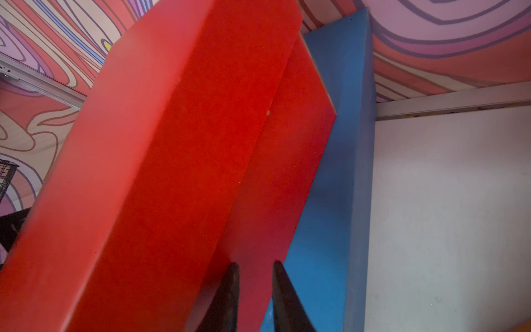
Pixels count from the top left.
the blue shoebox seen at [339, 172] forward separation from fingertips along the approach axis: 2.4 in
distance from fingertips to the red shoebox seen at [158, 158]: 2.8 in
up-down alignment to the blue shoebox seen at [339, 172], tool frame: Up: 0.8 in
